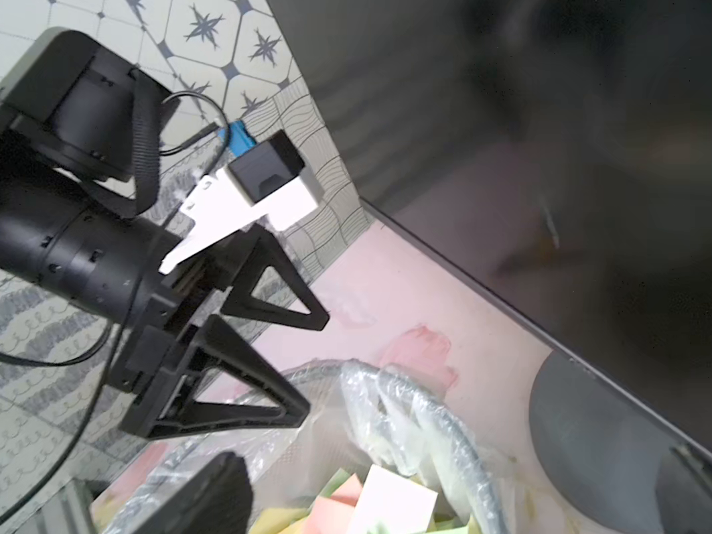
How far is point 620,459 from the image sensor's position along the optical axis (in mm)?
428

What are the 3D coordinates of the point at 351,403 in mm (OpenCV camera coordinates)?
(1, 77, 297)

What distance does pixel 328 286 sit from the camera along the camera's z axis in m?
0.76

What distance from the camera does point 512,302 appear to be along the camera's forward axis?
1.180 ft

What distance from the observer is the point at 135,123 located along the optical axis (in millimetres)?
286

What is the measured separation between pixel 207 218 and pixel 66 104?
0.293 ft

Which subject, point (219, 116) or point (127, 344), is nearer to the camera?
point (127, 344)

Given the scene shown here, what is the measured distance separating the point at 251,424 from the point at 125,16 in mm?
466

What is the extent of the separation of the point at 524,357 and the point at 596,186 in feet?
1.29

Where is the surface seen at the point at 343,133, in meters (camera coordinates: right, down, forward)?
(-0.009, -0.121, 0.434)

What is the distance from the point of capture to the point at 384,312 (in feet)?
2.25

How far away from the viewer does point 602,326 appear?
0.862ft

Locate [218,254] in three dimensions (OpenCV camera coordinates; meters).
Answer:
(-0.077, -0.009, 0.288)

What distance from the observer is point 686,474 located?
79 mm

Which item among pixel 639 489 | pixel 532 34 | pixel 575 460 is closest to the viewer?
pixel 532 34

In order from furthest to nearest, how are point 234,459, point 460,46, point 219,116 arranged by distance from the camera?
1. point 219,116
2. point 460,46
3. point 234,459

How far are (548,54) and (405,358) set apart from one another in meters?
0.49

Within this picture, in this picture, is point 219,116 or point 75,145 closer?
point 75,145

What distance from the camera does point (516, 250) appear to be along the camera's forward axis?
0.968 feet

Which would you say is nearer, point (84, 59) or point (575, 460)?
point (84, 59)

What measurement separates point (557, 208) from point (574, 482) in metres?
0.32

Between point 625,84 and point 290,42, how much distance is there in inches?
12.54

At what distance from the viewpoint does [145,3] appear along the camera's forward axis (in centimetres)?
54.4
